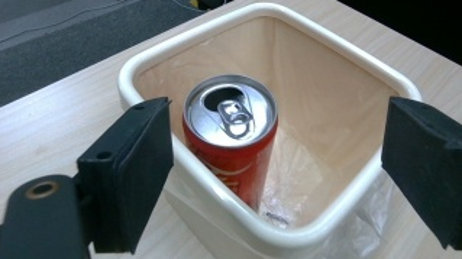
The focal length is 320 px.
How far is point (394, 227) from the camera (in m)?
0.300
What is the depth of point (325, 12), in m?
0.537
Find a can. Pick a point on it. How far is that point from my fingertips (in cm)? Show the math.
Where the fingertips would meet: at (281, 116), depth ~ 11.4 cm
Can: at (231, 119), depth ~ 17.8 cm
Forward = object depth - fingertip depth = 17.8 - 11.4 = 6.4 cm
Right of the fingertips ~ -2.3 cm
Down from the fingertips ~ 0.6 cm
Total distance = sqrt(forward**2 + right**2 + down**2) = sqrt(6.4**2 + (-2.3)**2 + 0.6**2) = 6.8 cm
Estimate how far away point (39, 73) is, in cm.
122.4
